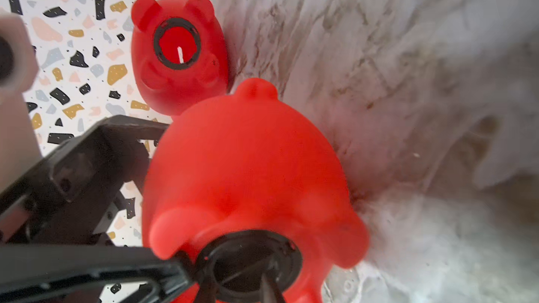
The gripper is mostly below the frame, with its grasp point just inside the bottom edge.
- In this picture, how far from the camera is the red piggy bank at <246, 202>?
- 8.6 centimeters.
- how far should the hand go to the side and up or down to be in front of the red piggy bank at <246, 202>
- Right 0.2 centimeters, up 3.3 centimeters.
